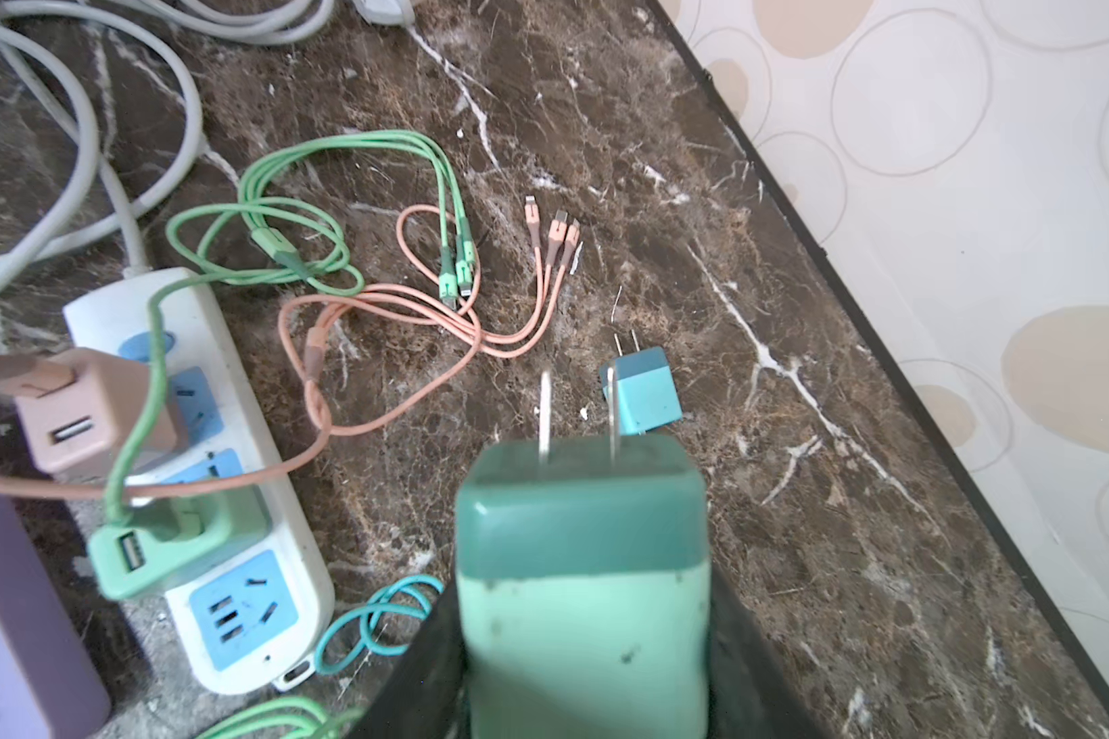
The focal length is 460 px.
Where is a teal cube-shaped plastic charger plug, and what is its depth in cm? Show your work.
Pixel: (649, 396)
Opposite edges: (619, 398), (673, 380)
Apparent size = sqrt((673 - 619)^2 + (398 - 380)^2) = 57 px
Physical size ≈ 3.7 cm
Depth = focal length * physical size / apparent size = 460 * 3.7 / 57 = 29.9 cm
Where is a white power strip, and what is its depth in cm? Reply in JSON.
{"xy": [252, 627], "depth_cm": 19.8}
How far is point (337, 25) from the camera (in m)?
0.33
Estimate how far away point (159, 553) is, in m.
0.16
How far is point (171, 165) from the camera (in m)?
0.27
